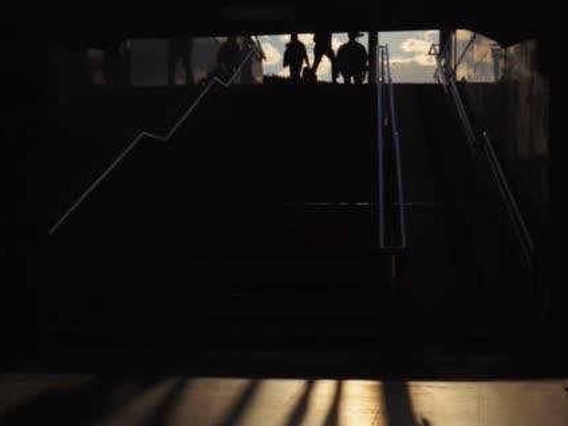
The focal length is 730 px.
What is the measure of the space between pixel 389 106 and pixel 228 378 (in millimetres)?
5542

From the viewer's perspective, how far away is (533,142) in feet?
21.9

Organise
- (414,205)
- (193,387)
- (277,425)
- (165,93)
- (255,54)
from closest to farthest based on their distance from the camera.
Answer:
1. (277,425)
2. (193,387)
3. (414,205)
4. (165,93)
5. (255,54)

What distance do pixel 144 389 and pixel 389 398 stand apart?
1.45m

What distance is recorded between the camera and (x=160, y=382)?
178 inches

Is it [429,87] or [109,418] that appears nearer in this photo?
[109,418]

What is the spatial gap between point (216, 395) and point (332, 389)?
0.71 meters

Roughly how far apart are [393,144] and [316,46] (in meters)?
4.75

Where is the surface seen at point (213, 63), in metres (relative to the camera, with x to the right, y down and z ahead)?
(-1.36, -2.89, 14.13)

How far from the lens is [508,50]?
318 inches

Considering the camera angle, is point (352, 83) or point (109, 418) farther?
point (352, 83)

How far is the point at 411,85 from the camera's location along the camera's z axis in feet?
38.5

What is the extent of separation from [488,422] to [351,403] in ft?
2.47

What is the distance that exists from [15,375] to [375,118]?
6335mm

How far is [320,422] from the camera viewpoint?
3.67 meters

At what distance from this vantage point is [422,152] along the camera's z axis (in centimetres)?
918

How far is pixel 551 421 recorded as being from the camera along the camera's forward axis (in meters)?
3.73

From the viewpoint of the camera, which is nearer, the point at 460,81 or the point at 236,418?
the point at 236,418

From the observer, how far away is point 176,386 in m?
4.42

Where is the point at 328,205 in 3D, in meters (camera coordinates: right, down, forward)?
(0.46, -0.08, 7.49)

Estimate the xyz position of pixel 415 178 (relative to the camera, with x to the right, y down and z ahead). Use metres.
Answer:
(1.55, -0.40, 8.49)

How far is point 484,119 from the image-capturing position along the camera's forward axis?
950 centimetres

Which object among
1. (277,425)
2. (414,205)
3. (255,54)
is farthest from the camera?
(255,54)
